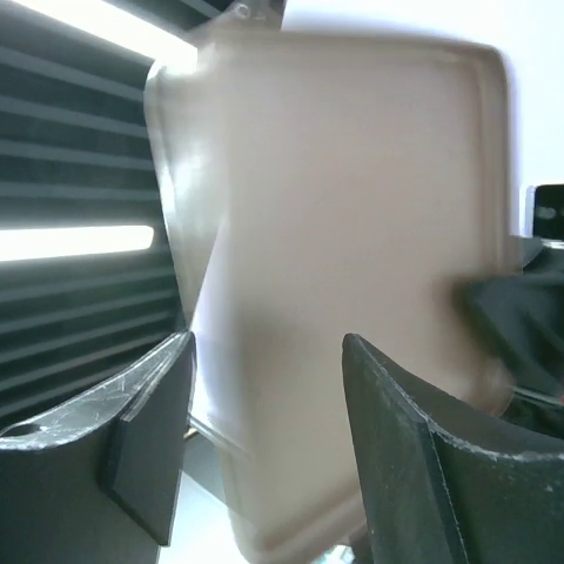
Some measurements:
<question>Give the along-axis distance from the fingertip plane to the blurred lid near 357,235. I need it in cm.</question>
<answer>about 4.6 cm</answer>
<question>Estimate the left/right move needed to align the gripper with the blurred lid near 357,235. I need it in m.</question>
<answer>right: 0.034 m</answer>
